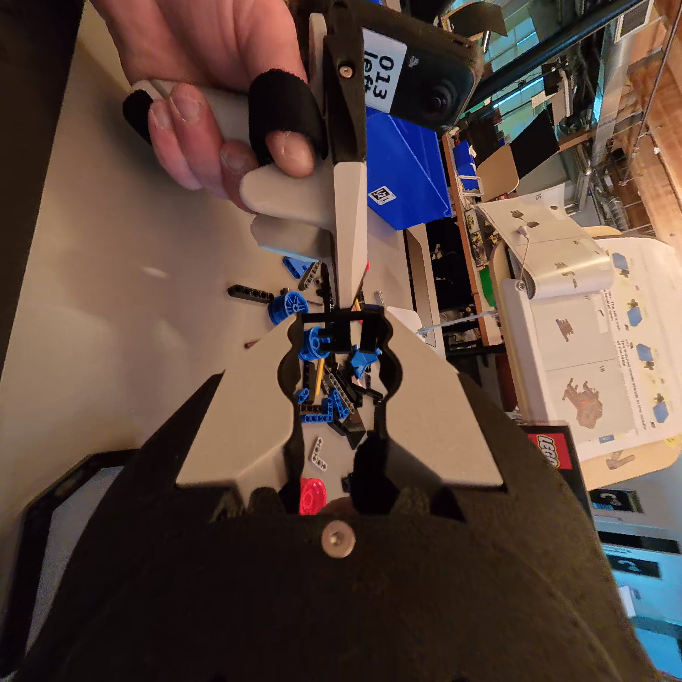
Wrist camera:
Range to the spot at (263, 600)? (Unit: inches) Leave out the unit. 1.7
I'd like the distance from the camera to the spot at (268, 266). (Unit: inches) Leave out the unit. 10.1
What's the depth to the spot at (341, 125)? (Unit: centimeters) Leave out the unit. 12.8
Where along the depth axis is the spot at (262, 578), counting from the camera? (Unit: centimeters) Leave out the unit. 4.5
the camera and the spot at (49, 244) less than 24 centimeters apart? Yes
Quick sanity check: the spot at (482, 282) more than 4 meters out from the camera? No
